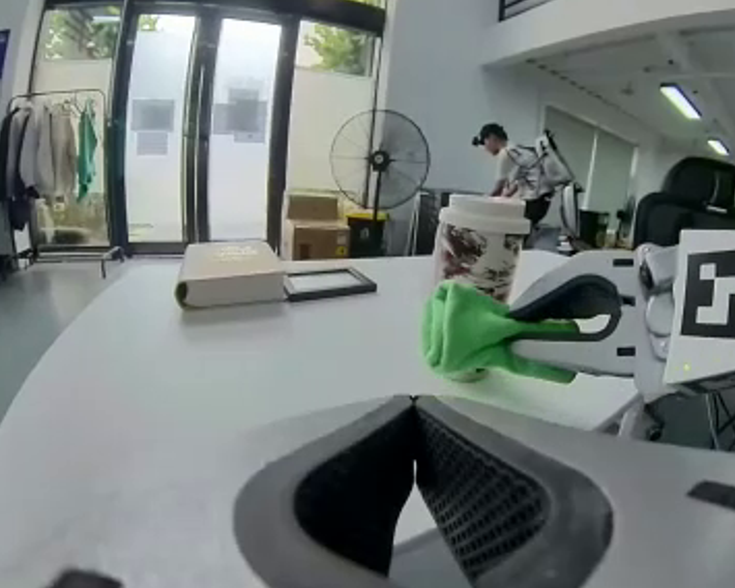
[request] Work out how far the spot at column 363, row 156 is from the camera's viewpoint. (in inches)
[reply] Approx. 119.9 in
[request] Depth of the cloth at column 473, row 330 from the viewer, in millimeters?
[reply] Approx. 235 mm
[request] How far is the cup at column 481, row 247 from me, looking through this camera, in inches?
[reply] Approx. 10.3 in
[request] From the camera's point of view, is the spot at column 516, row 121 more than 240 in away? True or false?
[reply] False
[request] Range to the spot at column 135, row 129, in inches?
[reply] Approx. 91.4 in
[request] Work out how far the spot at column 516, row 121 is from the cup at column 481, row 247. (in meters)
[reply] Approx. 4.086 m
